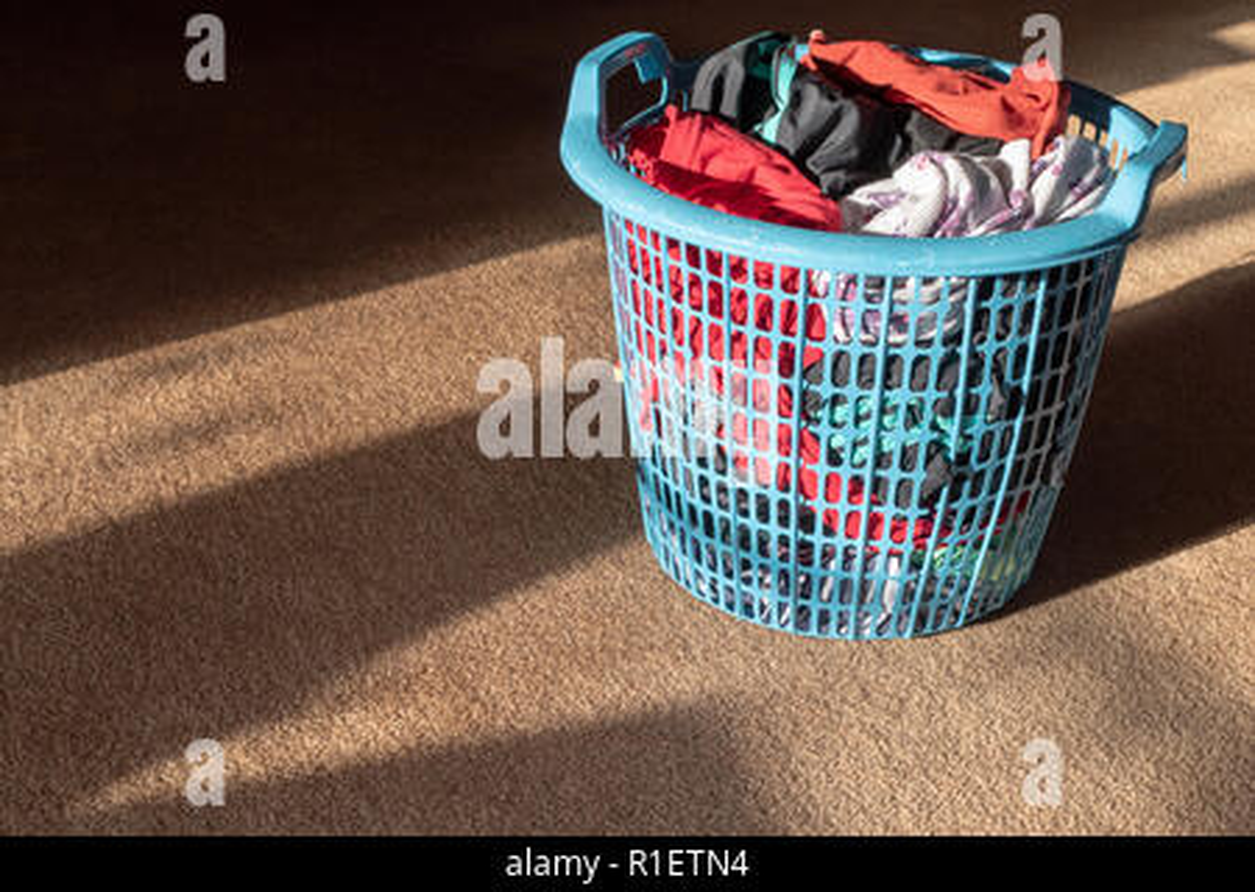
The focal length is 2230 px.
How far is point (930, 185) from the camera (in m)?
1.708
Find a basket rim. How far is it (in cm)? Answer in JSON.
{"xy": [857, 246], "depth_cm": 158.3}
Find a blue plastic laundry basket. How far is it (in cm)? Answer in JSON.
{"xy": [874, 369], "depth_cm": 166.9}
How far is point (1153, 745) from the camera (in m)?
1.747
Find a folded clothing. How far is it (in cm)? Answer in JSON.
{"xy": [946, 90], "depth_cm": 181.6}
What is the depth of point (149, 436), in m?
2.072
